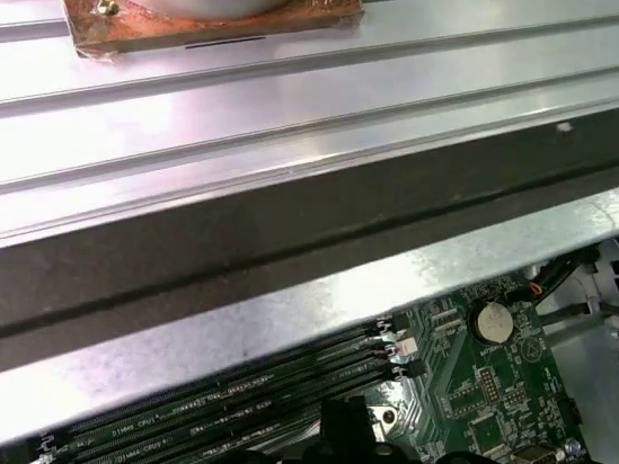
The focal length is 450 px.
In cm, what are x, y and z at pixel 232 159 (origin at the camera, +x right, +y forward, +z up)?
(-3.9, 22.9, 3.7)

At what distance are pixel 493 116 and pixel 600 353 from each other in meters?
0.151

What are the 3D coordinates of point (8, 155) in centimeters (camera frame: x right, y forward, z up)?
(-13.9, 20.8, 3.5)

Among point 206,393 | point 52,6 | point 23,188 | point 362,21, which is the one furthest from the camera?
point 362,21

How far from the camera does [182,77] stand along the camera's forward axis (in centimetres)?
23.4

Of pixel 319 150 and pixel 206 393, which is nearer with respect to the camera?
pixel 206 393

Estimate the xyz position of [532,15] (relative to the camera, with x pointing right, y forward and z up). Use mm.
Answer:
(149, 295, 144)

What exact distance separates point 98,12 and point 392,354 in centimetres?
21.6

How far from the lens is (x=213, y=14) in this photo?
23.0 centimetres

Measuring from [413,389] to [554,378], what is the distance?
3.12 inches

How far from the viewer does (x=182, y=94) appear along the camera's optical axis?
0.760 ft

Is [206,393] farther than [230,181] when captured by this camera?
No

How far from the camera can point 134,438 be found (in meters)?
0.173

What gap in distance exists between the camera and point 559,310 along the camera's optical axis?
0.251 m

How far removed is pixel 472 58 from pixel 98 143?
22.2 centimetres

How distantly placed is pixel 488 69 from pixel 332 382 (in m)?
0.214

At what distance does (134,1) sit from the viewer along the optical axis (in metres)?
0.226

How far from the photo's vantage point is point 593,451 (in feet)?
0.763

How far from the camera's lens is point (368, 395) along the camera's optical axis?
7.82 inches

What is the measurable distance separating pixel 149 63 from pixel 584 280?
0.274 meters

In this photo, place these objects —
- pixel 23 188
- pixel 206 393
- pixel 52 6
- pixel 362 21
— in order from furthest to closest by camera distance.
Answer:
1. pixel 362 21
2. pixel 52 6
3. pixel 23 188
4. pixel 206 393

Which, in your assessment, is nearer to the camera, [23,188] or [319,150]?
[23,188]

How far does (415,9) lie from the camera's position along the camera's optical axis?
274 millimetres
